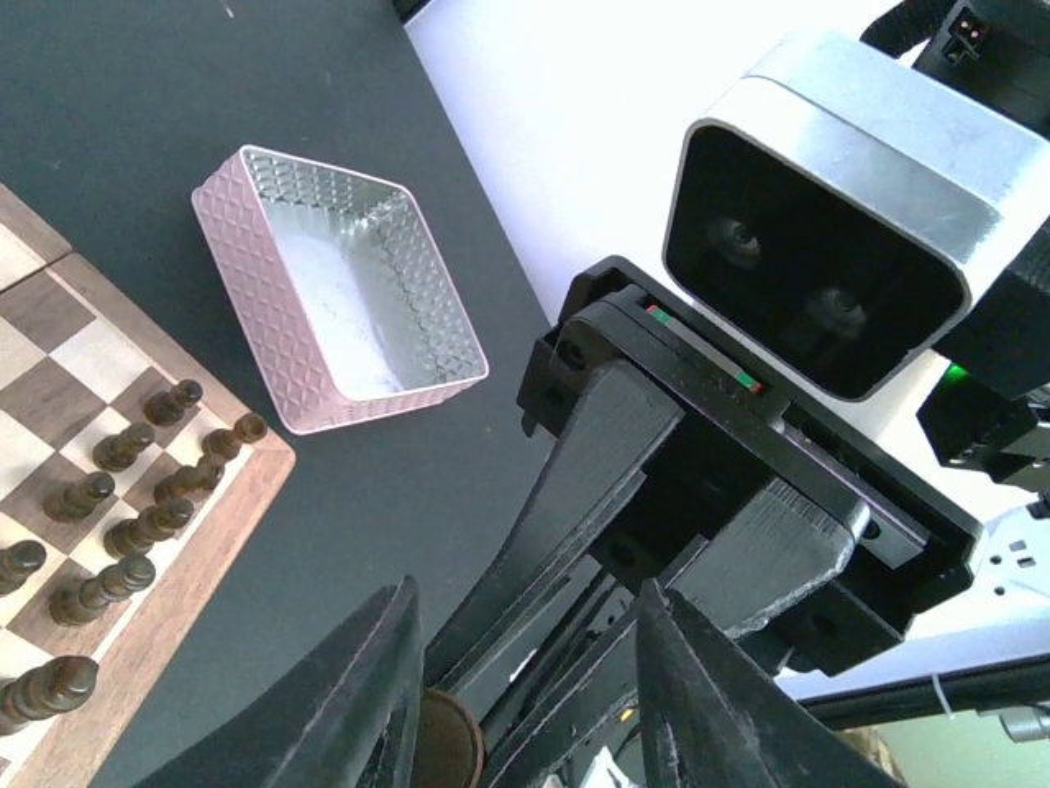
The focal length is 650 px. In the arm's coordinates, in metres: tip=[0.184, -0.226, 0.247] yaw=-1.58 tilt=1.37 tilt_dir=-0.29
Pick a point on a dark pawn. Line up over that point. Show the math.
Dark pawn: pixel (56, 688)
Spot straight below the gripper: (436, 651)
Error right in the image: about -0.005 m
Error up in the image: about 0.024 m (as if seen from straight overhead; perspective puts the point's pixel below the landing spot)
Image right, in the arm's axes = (cos(yaw), sin(yaw)) = (cos(-1.58), sin(-1.58)) = (-0.009, -1.000)
Image up, in the arm's axes = (-sin(yaw), cos(yaw)) = (1.000, -0.009)
Move = error right * image right + error up * image up = -0.005 * (-0.009, -1.000) + 0.024 * (1.000, -0.009) = (0.024, 0.005) m
New position = tip + move = (0.184, -0.226) + (0.024, 0.005) = (0.208, -0.221) m
Length of the move = sqrt(0.024^2 + 0.005^2) = 0.025 m
Lined up already (within 0.02 m)? 0.025 >= 0.02, so no
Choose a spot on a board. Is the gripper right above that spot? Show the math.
Board: pixel (86, 360)
Spot straight below the gripper: (436, 651)
Error right in the image: about -0.042 m
Error up in the image: about 0.160 m
Image right, in the arm's axes = (cos(yaw), sin(yaw)) = (cos(-1.58), sin(-1.58)) = (-0.009, -1.000)
Image up, in the arm's axes = (-sin(yaw), cos(yaw)) = (1.000, -0.009)
Move = error right * image right + error up * image up = -0.042 * (-0.009, -1.000) + 0.160 * (1.000, -0.009) = (0.160, 0.041) m
New position = tip + move = (0.184, -0.226) + (0.160, 0.041) = (0.344, -0.185) m
Length of the move = sqrt(0.160^2 + 0.041^2) = 0.165 m
Lined up (within 0.02 m)? 0.165 >= 0.02, so no
